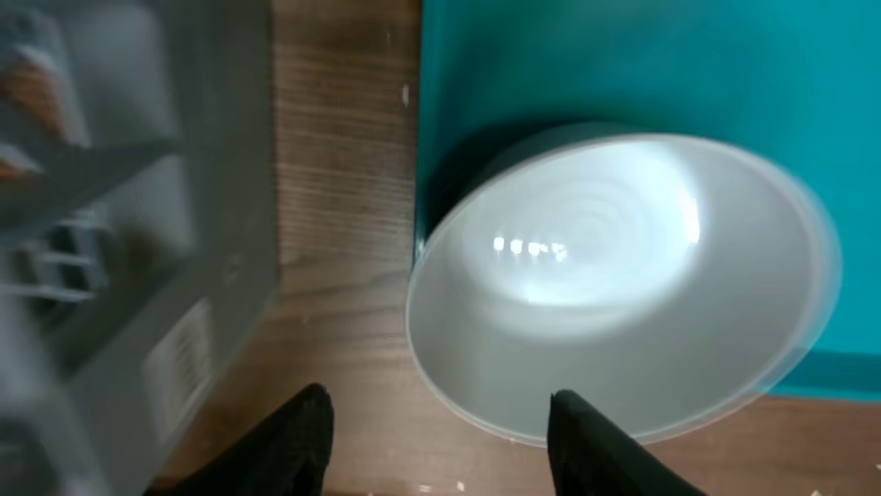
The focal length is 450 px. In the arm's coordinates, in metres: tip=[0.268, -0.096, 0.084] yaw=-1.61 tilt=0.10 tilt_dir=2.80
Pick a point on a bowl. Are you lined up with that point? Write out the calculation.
Bowl: pixel (625, 280)
Where the gripper would land: (445, 251)
Gap right in the picture ≈ 0.071 m
Gap up in the picture ≈ -0.023 m
Picture right, in the arm's axes = (cos(yaw), sin(yaw)) = (cos(-1.61), sin(-1.61)) = (-0.039, -0.999)
Picture up, in the arm's axes = (-sin(yaw), cos(yaw)) = (0.999, -0.039)
Move = gap right * picture right + gap up * picture up = 0.071 * (-0.039, -0.999) + (-0.023) * (0.999, -0.039) = (-0.026, -0.070) m
New position = tip + move = (0.268, -0.096) + (-0.026, -0.070) = (0.242, -0.166) m
Distance to move = sqrt((-0.026)^2 + (-0.070)^2) = 0.075 m
Lined up (within 0.02 m)? 0.075 >= 0.02, so no
